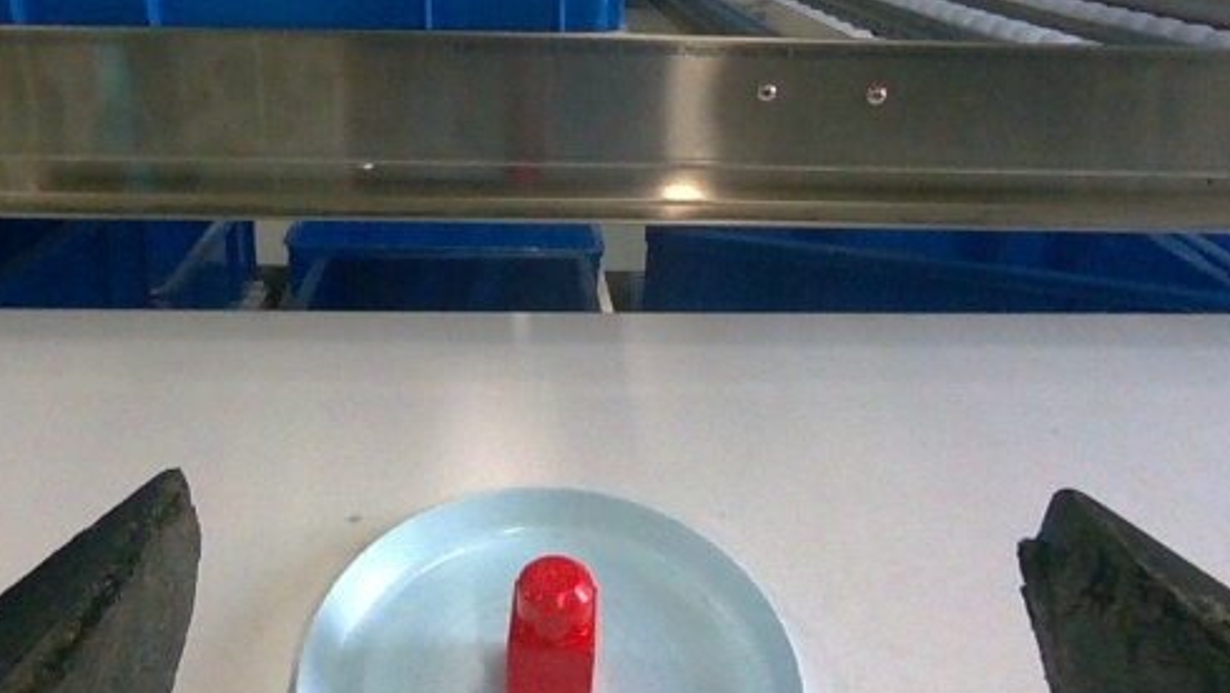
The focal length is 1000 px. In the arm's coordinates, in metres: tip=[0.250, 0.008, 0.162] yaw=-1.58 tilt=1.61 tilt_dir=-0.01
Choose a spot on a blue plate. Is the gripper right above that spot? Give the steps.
Blue plate: pixel (407, 666)
Where the gripper would land: below the image
Error right in the image ≈ -0.051 m
Error up in the image ≈ 0.182 m
Image right, in the arm's axes = (cos(yaw), sin(yaw)) = (cos(-1.58), sin(-1.58)) = (-0.009, -1.000)
Image up, in the arm's axes = (-sin(yaw), cos(yaw)) = (1.000, -0.009)
Move = error right · image right + error up · image up = -0.051 · (-0.009, -1.000) + 0.182 · (1.000, -0.009) = (0.182, 0.049) m
New position = tip + move = (0.250, 0.008) + (0.182, 0.049) = (0.432, 0.057) m
Distance to move = √(0.182² + 0.049²) = 0.188 m
Lined up (within 0.02 m)? 0.188 ≥ 0.02, so no
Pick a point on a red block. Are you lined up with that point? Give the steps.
Red block: pixel (553, 633)
Where the gripper would land: below the image
Error right in the image ≈ 0.002 m
Error up in the image ≈ 0.165 m
Image right, in the arm's axes = (cos(yaw), sin(yaw)) = (cos(-1.58), sin(-1.58)) = (-0.009, -1.000)
Image up, in the arm's axes = (-sin(yaw), cos(yaw)) = (1.000, -0.009)
Move = error right · image right + error up · image up = 0.002 · (-0.009, -1.000) + 0.165 · (1.000, -0.009) = (0.165, -0.003) m
New position = tip + move = (0.250, 0.008) + (0.165, -0.003) = (0.415, 0.005) m
Distance to move = √(0.165² + (-0.003)²) = 0.165 m
Lined up (within 0.02 m)? 0.165 ≥ 0.02, so no
